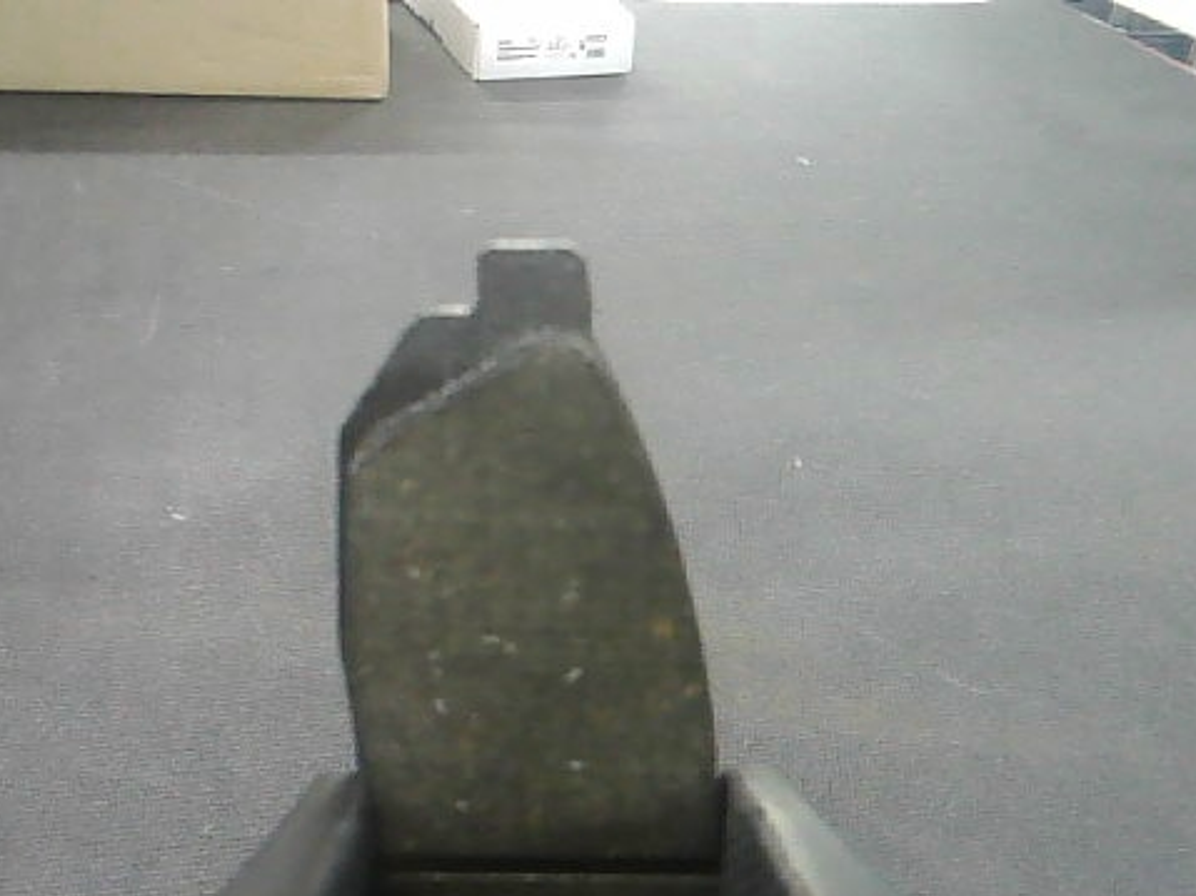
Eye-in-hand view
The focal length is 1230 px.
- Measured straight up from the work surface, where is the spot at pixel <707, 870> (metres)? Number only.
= 0.214
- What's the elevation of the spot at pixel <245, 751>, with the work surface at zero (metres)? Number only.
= 0.000
